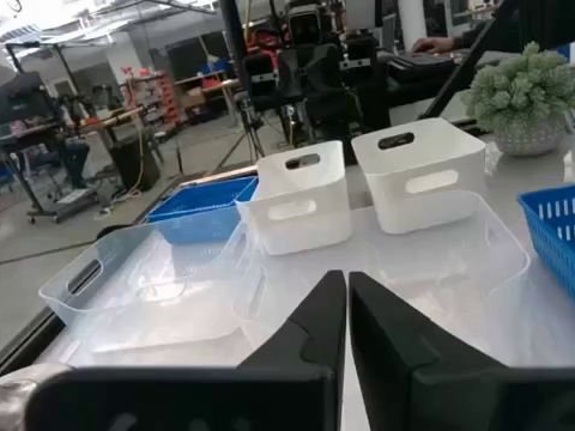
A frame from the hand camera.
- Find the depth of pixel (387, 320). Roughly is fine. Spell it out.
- Seven centimetres
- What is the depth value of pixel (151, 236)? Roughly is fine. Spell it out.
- Sixty-two centimetres
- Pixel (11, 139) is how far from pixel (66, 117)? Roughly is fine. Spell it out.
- Fifty-two centimetres
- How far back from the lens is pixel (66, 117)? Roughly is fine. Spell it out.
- Three hundred seventy-six centimetres
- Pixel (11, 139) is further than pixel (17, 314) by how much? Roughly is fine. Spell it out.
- One hundred forty-six centimetres
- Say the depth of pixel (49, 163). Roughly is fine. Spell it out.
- Three hundred ninety centimetres
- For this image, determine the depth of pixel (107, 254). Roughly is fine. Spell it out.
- Fifty-seven centimetres
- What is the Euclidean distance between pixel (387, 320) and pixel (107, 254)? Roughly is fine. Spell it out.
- Fifty-seven centimetres
